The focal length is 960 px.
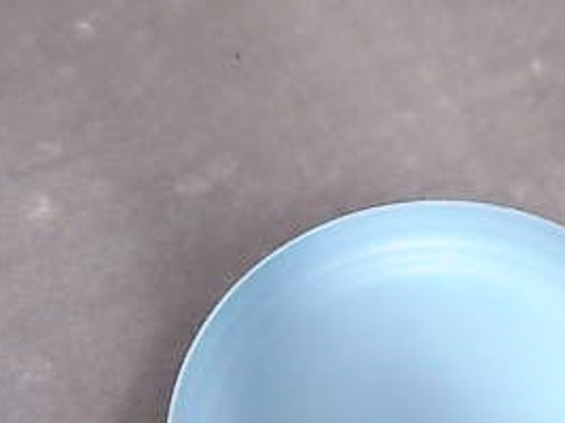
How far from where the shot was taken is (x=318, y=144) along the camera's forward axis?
1.533 ft

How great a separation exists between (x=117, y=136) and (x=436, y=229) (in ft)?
0.566

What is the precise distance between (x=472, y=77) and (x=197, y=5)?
15.9cm

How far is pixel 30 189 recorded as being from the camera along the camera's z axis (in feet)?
1.550

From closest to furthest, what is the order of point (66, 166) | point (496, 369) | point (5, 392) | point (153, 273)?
1. point (496, 369)
2. point (5, 392)
3. point (153, 273)
4. point (66, 166)

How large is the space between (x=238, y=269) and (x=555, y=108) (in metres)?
0.174

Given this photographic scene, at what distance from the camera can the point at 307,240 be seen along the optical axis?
404 mm

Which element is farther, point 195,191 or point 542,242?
point 195,191

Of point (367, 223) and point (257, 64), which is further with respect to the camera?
point (257, 64)

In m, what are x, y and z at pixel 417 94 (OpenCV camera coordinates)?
(0.068, -0.059, 0.481)

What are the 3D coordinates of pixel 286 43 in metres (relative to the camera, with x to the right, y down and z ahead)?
(0.003, -0.088, 0.516)

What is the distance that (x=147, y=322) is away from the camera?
417 millimetres

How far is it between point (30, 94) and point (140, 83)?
0.183 feet

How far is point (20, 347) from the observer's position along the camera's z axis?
0.417 metres

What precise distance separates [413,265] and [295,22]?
7.00 inches

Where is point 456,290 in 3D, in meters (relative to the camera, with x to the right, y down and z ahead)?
(0.073, 0.033, 0.398)

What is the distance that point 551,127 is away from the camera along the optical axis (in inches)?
17.93

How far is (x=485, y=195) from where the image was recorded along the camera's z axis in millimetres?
436

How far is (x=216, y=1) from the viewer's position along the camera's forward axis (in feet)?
1.783

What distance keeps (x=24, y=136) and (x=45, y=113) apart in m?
0.017

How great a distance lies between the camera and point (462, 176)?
444mm

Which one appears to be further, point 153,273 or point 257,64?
point 257,64

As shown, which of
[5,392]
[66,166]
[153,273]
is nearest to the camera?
[5,392]
